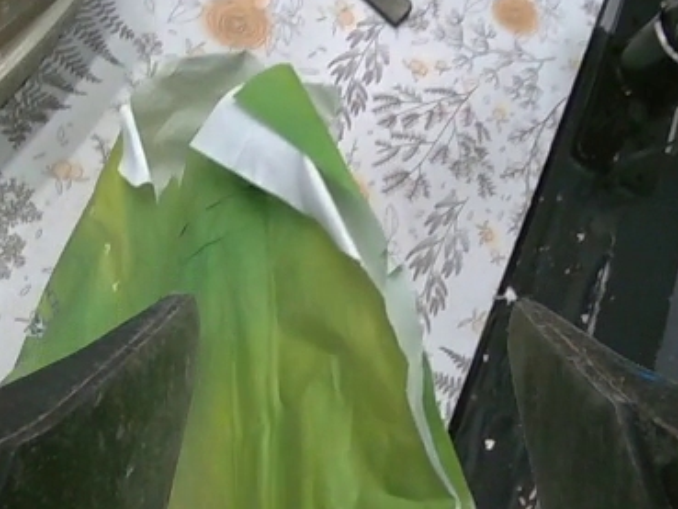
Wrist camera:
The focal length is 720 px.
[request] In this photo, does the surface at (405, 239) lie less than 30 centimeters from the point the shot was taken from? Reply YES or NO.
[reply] NO.
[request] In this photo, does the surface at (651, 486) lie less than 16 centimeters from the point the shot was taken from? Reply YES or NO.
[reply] YES.
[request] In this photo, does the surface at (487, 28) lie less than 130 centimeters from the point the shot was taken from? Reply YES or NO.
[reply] YES.
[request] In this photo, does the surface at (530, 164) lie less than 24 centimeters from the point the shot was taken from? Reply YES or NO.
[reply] NO.
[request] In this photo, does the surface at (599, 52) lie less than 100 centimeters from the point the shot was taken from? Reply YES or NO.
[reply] YES.
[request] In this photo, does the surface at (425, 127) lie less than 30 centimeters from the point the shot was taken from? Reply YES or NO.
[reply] NO.
